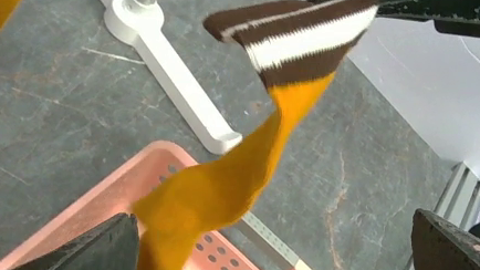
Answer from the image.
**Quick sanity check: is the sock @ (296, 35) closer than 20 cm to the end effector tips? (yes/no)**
Yes

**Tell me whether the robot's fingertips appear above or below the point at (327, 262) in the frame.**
Above

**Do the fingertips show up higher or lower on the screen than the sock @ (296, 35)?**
Lower

